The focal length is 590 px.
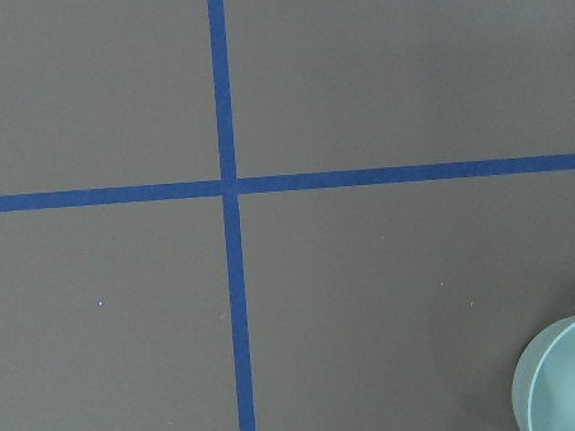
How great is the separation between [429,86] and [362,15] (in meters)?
0.06

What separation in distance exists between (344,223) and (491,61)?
14.4 centimetres

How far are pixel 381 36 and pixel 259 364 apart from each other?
8.95 inches

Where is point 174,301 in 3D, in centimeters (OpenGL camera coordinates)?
(-7.2, -5.5, -37.3)

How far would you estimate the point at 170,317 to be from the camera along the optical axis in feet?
1.22

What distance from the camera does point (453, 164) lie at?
391 millimetres

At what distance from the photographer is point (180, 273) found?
37.4cm

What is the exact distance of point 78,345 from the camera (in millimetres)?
367

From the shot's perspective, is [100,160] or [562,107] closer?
[100,160]

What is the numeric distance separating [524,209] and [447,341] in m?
0.10

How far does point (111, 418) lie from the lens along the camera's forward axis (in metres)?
0.37

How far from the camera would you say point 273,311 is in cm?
37.8

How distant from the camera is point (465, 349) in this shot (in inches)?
15.27

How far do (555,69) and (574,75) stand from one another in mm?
13

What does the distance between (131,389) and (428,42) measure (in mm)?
296

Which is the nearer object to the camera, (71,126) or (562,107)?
(71,126)

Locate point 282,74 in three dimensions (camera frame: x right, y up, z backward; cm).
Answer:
(-0.3, 9.2, -38.4)

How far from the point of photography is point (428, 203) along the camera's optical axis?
15.31 inches

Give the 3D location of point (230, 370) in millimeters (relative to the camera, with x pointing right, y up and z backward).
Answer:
(-37, -100, -375)

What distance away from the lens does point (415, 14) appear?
392 millimetres

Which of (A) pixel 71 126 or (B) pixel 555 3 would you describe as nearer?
(A) pixel 71 126
